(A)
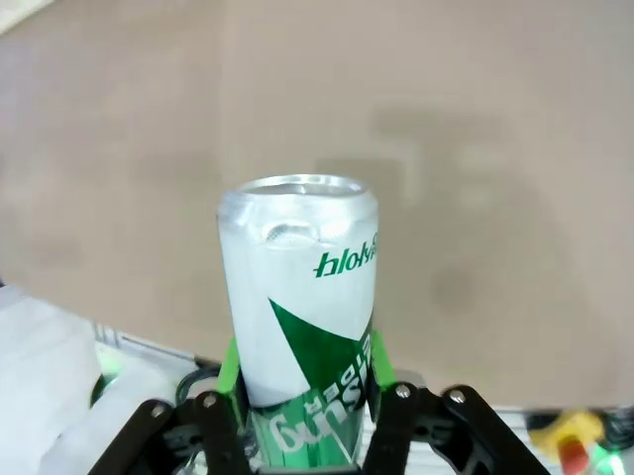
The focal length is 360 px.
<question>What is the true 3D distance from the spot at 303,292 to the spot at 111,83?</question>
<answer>It comes to 264 mm.</answer>
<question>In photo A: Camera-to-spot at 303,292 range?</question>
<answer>It's roughly 92 mm from the lens.</answer>
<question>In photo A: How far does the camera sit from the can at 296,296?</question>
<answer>Roughly 92 mm.</answer>
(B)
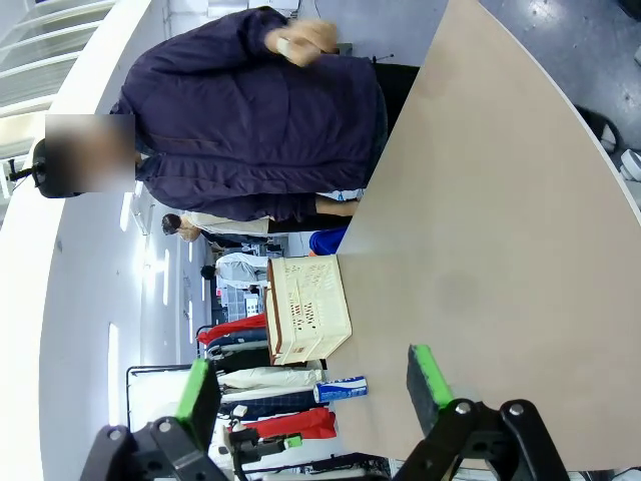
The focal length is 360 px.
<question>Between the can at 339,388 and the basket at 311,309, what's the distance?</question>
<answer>approx 235 mm</answer>
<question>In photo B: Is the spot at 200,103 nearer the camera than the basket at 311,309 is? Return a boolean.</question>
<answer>true</answer>
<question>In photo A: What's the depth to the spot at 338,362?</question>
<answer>It's roughly 103 mm from the lens.</answer>
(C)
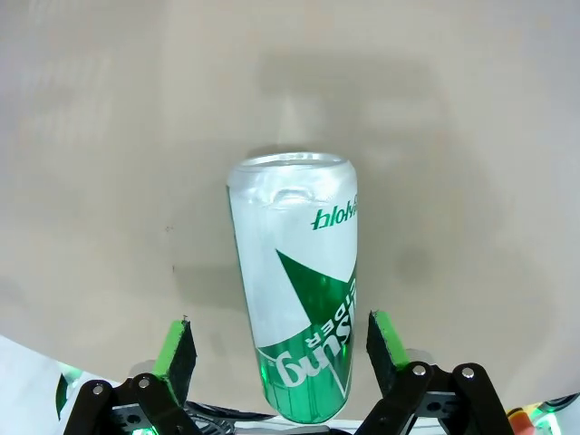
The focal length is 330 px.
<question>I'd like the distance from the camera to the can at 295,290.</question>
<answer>118 mm from the camera.</answer>
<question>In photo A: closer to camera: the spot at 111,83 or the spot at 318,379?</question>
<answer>Closer: the spot at 318,379</answer>
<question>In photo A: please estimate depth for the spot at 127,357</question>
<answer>It's about 507 mm away.</answer>
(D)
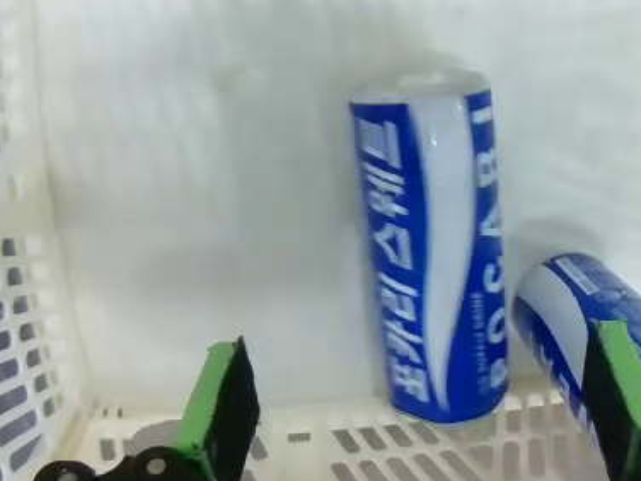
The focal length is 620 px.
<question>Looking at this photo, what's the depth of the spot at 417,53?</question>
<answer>236 mm or so.</answer>
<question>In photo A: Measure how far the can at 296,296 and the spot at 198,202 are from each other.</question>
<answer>They're about 179 mm apart.</answer>
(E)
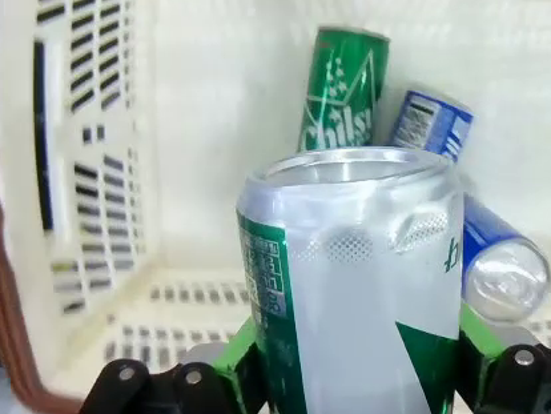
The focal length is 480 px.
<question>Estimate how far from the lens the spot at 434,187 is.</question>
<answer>Depth: 95 mm.</answer>
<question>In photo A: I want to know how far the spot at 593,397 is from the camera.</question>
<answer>Roughly 213 mm.</answer>
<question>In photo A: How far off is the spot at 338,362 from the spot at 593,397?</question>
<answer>Close to 267 mm.</answer>
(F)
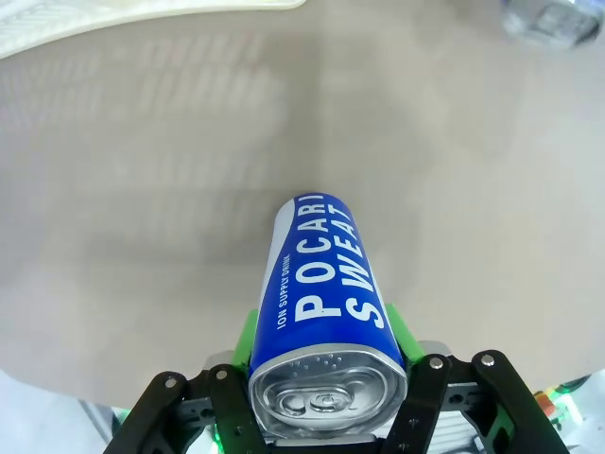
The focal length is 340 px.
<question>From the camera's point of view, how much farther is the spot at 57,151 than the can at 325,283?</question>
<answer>by 77 mm</answer>
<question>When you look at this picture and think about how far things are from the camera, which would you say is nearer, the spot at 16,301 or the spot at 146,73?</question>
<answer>The spot at 146,73, by the look of it.</answer>
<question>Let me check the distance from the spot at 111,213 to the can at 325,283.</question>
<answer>Close to 173 mm.</answer>
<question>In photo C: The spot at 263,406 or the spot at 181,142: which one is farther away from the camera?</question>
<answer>It's the spot at 263,406.</answer>
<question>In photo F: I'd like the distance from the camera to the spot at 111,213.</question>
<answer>About 212 mm from the camera.</answer>
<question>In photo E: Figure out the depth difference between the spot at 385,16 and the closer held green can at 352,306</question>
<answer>By about 240 mm.</answer>
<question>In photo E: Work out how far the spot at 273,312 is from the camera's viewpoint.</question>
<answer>106 mm from the camera.</answer>
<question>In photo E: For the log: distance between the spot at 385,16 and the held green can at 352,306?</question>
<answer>The distance is about 298 mm.</answer>
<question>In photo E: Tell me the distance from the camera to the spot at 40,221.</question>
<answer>Its depth is about 231 mm.</answer>
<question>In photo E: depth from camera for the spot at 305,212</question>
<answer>95 mm from the camera.</answer>
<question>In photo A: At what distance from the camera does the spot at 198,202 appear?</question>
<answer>That's 246 mm.</answer>
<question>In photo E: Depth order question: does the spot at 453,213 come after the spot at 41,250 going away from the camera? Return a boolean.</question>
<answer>false</answer>
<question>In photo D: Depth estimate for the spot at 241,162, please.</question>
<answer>I'd say 249 mm.</answer>
